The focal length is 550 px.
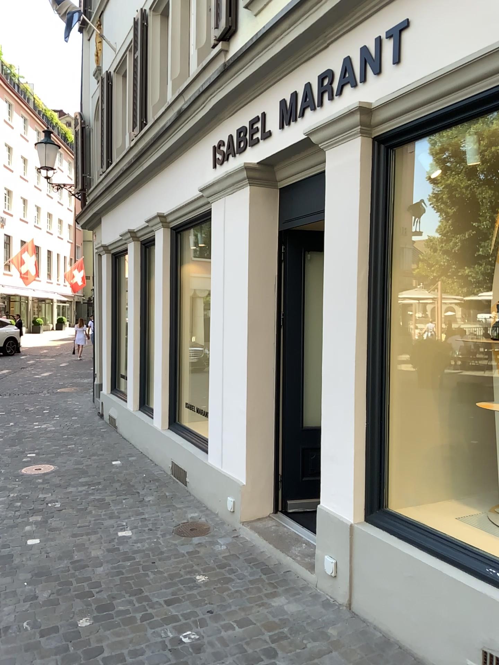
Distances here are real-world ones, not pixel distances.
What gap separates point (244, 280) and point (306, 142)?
1109 millimetres

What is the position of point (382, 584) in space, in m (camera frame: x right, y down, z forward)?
(0.66, 1.27, 2.77)

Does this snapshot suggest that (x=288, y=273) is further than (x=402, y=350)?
Yes

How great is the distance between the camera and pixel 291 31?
10.5 ft

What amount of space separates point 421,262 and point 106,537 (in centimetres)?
285

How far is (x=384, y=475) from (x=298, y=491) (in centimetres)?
135

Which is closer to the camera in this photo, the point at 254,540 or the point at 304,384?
the point at 254,540

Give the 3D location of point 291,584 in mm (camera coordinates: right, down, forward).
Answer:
(237, 1483, 3236)

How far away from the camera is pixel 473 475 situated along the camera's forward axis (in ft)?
10.9

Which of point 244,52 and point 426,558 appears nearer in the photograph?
point 426,558

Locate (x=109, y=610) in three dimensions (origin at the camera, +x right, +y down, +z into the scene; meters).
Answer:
(-0.76, 1.51, 2.99)

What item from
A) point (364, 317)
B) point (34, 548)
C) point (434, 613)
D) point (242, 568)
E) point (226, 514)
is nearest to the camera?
point (434, 613)

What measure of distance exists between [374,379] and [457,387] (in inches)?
24.9

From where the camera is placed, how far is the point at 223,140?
170 inches

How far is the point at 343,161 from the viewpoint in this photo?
3.01 meters

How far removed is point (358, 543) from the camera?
2.92 m

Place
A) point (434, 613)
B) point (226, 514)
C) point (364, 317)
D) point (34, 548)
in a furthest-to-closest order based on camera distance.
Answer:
point (226, 514) > point (34, 548) > point (364, 317) > point (434, 613)

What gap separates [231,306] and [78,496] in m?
2.17

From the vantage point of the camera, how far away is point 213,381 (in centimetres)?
463

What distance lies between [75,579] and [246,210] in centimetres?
271

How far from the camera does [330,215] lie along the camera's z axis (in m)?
3.07

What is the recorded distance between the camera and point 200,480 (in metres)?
4.73

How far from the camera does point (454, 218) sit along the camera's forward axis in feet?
10.5
